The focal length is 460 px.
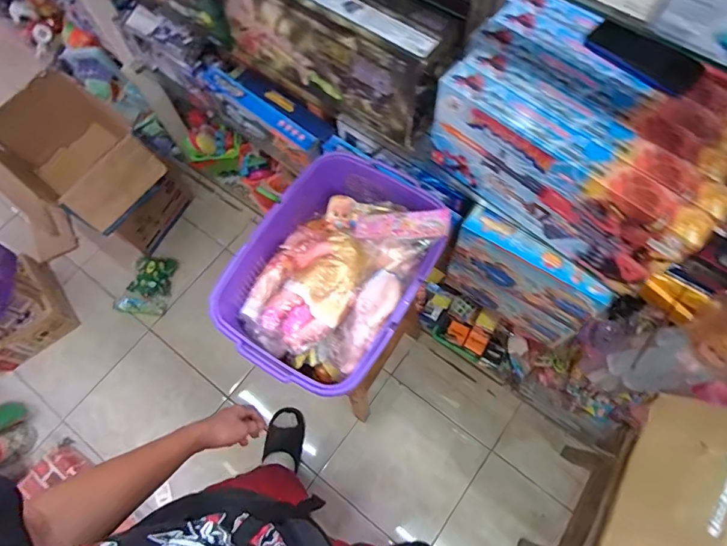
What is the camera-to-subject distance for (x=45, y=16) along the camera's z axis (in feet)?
5.323

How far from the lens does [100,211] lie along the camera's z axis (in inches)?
48.37

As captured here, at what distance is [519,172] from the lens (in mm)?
700

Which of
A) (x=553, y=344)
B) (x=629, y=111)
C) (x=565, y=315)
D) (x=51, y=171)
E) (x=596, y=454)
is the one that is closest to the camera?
(x=629, y=111)

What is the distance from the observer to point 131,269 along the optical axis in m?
1.643

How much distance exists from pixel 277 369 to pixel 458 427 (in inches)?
36.50

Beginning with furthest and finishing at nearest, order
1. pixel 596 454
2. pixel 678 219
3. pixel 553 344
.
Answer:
pixel 596 454, pixel 553 344, pixel 678 219

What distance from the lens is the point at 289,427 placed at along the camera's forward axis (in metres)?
1.470

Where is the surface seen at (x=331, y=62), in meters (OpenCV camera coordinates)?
(-0.055, -0.360, 0.787)

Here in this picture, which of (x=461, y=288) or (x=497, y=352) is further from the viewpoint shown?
(x=497, y=352)

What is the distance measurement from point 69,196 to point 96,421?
775 mm

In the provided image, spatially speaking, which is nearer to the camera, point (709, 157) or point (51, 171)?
point (709, 157)

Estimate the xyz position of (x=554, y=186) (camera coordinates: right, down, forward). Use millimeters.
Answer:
(279, -126, 673)

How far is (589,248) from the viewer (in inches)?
28.20

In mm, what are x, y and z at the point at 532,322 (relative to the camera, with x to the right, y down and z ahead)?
(356, 103, 968)

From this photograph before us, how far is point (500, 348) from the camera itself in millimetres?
1363

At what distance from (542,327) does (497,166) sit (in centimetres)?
39.9

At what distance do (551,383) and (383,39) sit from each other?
110.6cm

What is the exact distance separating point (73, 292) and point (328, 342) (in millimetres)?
1316

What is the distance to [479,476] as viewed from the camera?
1.421m

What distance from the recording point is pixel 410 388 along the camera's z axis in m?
1.519

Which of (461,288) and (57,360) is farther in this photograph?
(57,360)

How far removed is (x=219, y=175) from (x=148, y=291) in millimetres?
487
